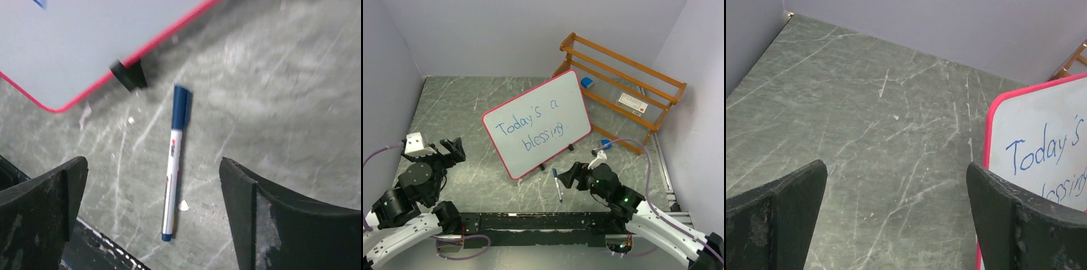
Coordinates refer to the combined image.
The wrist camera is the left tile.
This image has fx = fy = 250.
Distance, point <130, 171> to the marker seen at <174, 163>? [cm] Just the number.

6.1

Give me the range from the camera to point <199, 259>. [cm] Just the number.

20.8

Tell me the distance between point <16, 178> and point <199, 259>. [cm] Just the number.

34.3

From this vantage point, how far off is point <16, 178>? [cm] Just the number.

38.8

Estimate the camera's range to point <134, 17>. [cm] Just the number.

20.5

please estimate depth for the marker seen at <174, 163>
[cm] Just the number.

22.2

Is point <331, 71> farther from the camera than point <121, 67>, or is it the other way around?

point <121, 67>

